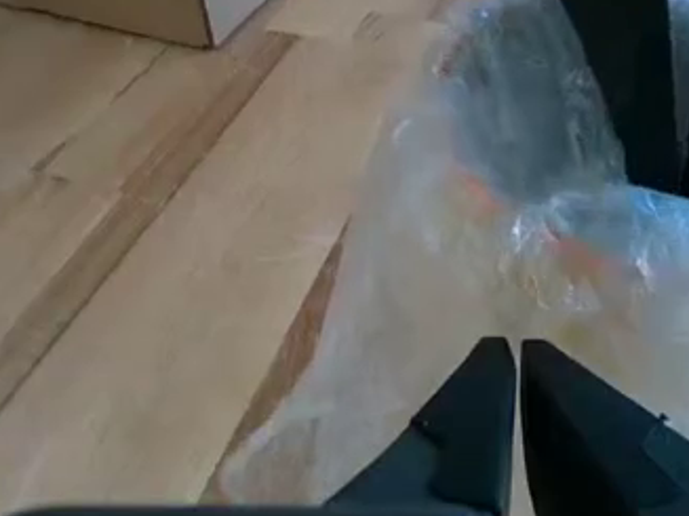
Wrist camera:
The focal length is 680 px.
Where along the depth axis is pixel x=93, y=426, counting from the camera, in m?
I'd estimate 0.218 m.

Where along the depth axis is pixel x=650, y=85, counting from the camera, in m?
I'd estimate 0.122 m.

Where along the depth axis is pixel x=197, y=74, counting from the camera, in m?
I'd estimate 0.330 m.

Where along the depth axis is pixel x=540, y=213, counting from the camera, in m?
I'd estimate 0.123 m.

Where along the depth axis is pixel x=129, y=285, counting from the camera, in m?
I'd estimate 0.252 m.

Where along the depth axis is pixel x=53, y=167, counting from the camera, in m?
I'd estimate 0.297 m.

